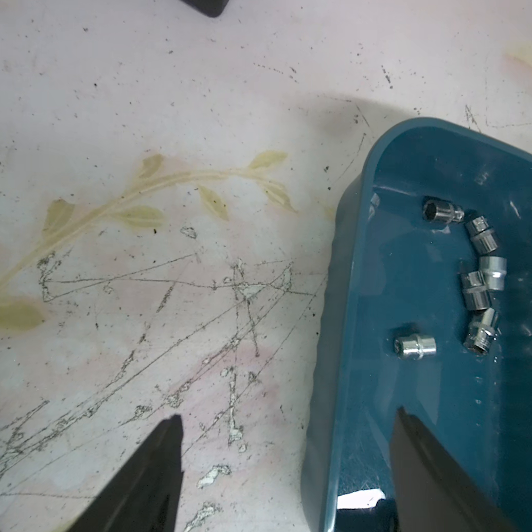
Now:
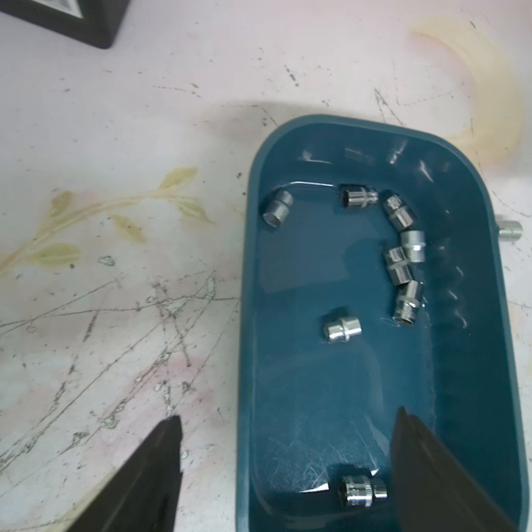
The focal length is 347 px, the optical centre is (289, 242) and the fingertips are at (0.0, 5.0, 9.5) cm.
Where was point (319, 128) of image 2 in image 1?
[432, 133]
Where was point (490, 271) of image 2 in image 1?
out of view
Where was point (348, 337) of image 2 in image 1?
[421, 355]
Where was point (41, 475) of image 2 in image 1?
[100, 444]
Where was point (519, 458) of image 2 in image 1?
out of view
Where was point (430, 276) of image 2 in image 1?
[505, 306]
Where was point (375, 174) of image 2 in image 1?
[461, 191]
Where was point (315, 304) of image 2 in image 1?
[387, 315]
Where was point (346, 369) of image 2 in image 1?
[413, 388]
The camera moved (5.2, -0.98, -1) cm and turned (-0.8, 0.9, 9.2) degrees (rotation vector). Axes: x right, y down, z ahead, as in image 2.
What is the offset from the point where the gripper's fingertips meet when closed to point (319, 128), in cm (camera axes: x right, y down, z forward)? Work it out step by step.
Match in image 1: (432, 133)
Lens distortion: small
With the camera's turn undone = (432, 133) rotated by (0.8, -0.9, -9.2) degrees = (407, 107)
Parallax in x = 407 - 319 = 88 px
Pixels from centre = 407 - 289 = 118 px
Depth = (focal length · move right - pixels from centre · move ahead) / parallax = (347 · 5.2 - 118 · (-1)) / 88 = (1804.4 - (-118)) / 88 = 1922.4 / 88 = 21.8 cm
Right of the camera ≈ 1.9 cm
Down from the camera ≈ -6.7 cm
Offset = (right, down, depth) - fingertips = (1.9, -6.7, 21.8) - (0.0, 5.0, 9.5) = (1.9, -11.7, 12.3) cm
If I closed now, would that point be between the fingertips? no
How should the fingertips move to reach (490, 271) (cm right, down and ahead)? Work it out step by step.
Match in image 1: out of view, so can't triangulate
Depth by eye ≈ 22.7 cm
Right of the camera = (x - centre x) · depth / focal length = (490 - 289) · 22.7 / 347 = 13.1 cm
Down from the camera = (y - centre y) · depth / focal length = (271 - 242) · 22.7 / 347 = 1.9 cm
Offset = (right, down, depth) - fingertips = (13.1, 1.9, 22.7) - (0.0, 5.0, 9.5) = (13.1, -3.1, 13.2) cm
If I closed now, would that point be between the fingertips? no
